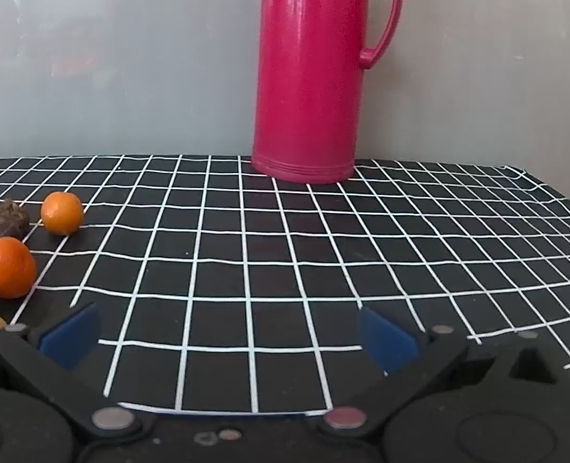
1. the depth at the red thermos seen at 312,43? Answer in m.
About 0.405 metres.
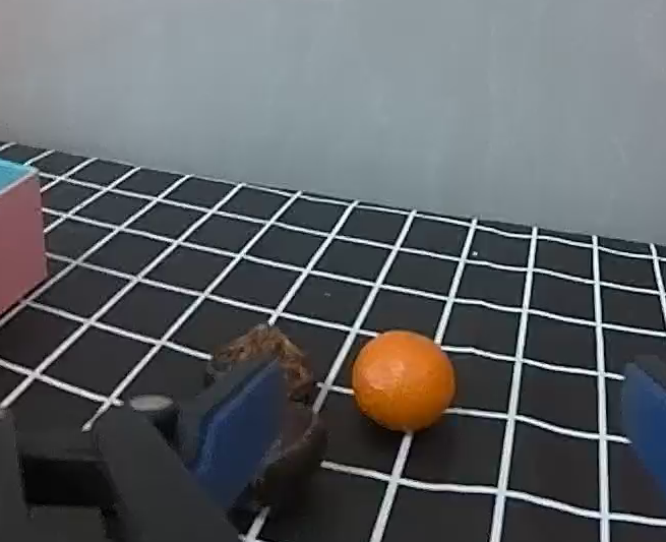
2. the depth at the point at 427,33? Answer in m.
About 0.482 metres.
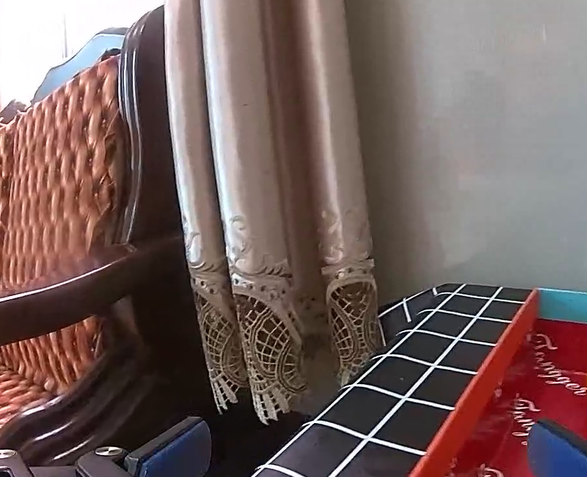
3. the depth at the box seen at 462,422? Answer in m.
About 0.176 metres.
